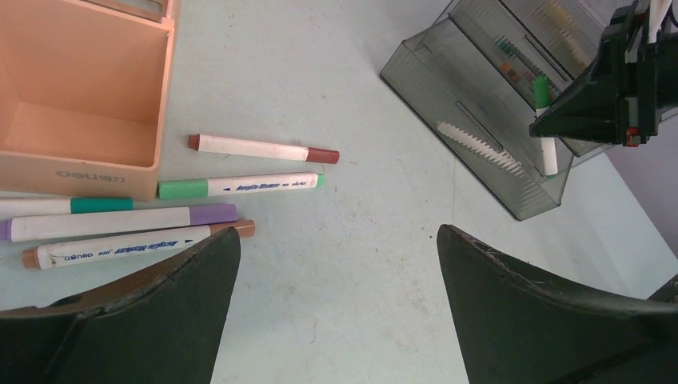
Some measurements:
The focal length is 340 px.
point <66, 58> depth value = 189 mm
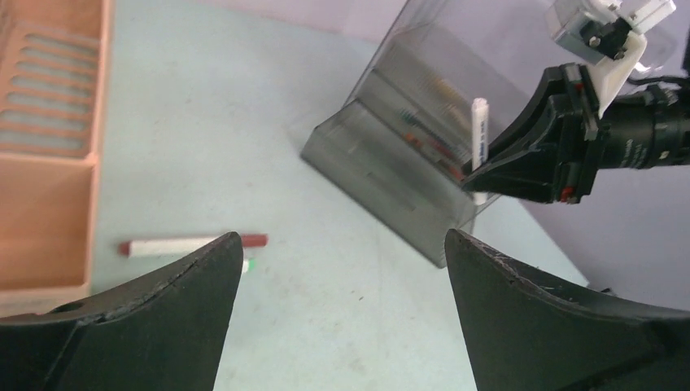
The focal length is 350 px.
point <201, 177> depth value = 361 mm
